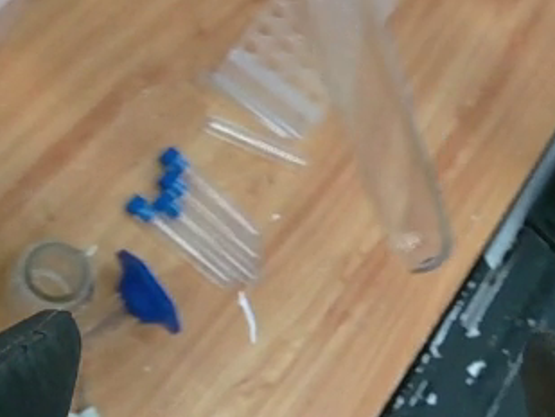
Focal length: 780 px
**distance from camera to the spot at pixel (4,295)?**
Close to 44.7 cm.

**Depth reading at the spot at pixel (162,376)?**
It's roughly 46.8 cm from the lens.

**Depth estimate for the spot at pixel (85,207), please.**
Approximately 48.1 cm.

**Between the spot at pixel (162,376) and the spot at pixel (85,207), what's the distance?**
They're about 11.4 cm apart.

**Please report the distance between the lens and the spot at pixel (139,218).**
It's roughly 49.0 cm from the lens.

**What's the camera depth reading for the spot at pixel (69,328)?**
Looks like 14.7 cm.

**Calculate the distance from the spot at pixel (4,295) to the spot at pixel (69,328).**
Just about 32.3 cm.

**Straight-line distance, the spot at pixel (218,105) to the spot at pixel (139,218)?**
Close to 10.1 cm.

